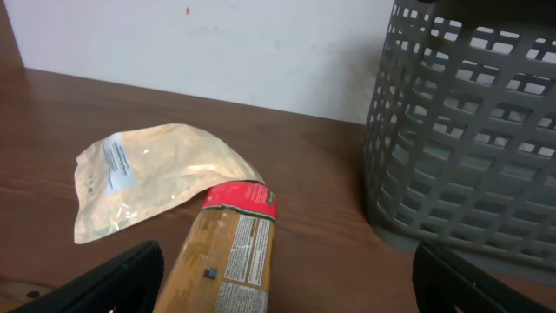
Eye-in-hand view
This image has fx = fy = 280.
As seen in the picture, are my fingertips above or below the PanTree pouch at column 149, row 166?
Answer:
below
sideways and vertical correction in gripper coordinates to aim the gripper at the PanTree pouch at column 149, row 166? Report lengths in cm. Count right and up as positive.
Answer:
-15.2, -8.3
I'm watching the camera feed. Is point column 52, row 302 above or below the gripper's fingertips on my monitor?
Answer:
below
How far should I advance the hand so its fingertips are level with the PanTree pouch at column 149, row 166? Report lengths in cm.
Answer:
21.9
